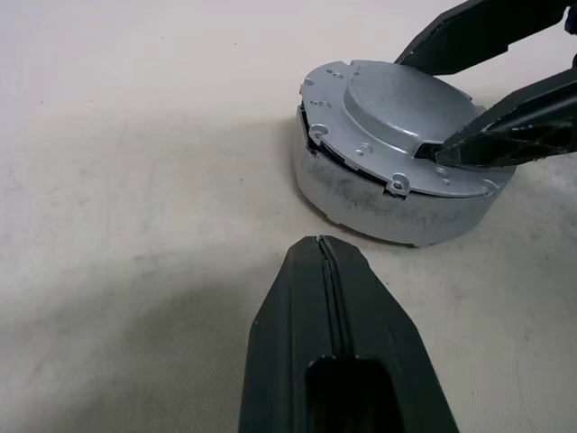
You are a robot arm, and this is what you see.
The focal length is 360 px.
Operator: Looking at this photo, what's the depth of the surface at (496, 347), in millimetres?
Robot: The distance between the lens and the surface at (496, 347) is 113 millimetres.
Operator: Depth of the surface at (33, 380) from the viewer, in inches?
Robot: The surface at (33, 380) has a depth from the camera of 3.7 inches.
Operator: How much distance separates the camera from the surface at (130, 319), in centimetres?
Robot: Along the camera's viewing axis, the surface at (130, 319) is 10.7 centimetres out.
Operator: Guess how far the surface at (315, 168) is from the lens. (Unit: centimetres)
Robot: The camera sees the surface at (315, 168) at a depth of 12.9 centimetres.
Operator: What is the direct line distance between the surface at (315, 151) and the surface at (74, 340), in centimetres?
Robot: A straight line from the surface at (315, 151) to the surface at (74, 340) would be 9.7 centimetres long.
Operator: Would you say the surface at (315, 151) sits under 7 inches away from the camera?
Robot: Yes.
